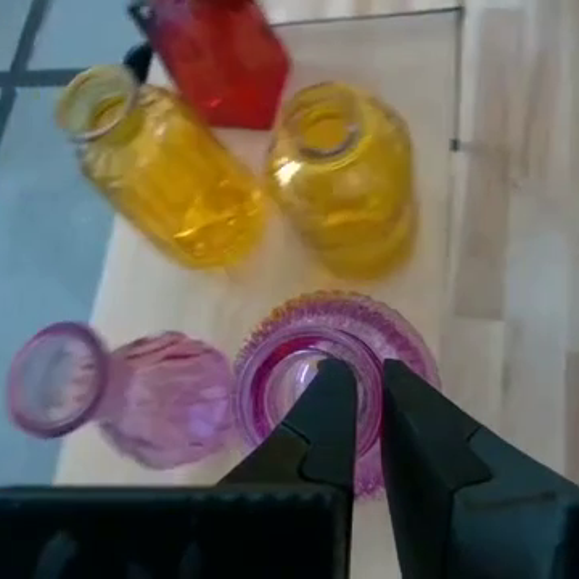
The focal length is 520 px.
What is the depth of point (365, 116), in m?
0.19
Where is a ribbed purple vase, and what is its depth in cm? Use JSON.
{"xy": [328, 324], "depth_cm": 11.9}
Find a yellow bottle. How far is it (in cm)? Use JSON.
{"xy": [168, 176], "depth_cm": 22.2}
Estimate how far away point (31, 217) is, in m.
1.60
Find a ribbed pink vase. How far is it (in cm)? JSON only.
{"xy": [150, 388], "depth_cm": 21.5}
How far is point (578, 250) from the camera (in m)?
0.39
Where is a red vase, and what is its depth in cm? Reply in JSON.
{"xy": [217, 47], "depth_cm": 26.3}
